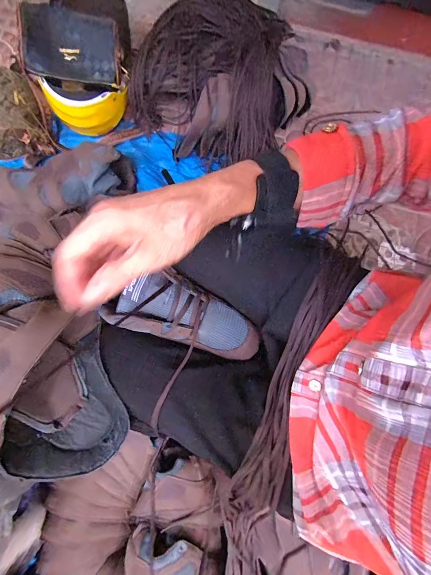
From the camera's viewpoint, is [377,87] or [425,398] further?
[377,87]

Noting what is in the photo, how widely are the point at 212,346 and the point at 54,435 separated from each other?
0.734 ft

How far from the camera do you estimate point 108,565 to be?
552 millimetres

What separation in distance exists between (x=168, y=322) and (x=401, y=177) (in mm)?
285

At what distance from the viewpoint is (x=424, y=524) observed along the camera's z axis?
0.506ft

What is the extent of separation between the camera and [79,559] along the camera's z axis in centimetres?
54.2

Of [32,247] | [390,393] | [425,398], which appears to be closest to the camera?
[425,398]

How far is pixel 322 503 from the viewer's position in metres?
0.311

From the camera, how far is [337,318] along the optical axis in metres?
0.349

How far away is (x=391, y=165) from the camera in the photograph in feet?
0.787

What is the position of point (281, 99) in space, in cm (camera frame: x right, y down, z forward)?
(16.1, -45.7, 71.8)

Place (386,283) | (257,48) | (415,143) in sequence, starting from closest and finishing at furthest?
(415,143) < (386,283) < (257,48)

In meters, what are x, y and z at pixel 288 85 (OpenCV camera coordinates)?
(0.173, -0.479, 0.701)

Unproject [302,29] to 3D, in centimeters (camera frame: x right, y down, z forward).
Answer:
(27.0, -80.2, 91.5)

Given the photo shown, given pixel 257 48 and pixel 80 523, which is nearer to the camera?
pixel 80 523

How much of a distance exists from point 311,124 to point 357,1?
0.618 m

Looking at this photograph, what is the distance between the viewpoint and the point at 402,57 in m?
0.941

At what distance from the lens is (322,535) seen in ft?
0.994

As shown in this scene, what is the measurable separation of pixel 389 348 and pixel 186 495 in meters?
0.474

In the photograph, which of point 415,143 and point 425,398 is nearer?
point 425,398

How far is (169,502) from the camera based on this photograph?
517mm

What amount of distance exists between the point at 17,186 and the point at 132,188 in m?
0.266

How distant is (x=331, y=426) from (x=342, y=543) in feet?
0.375
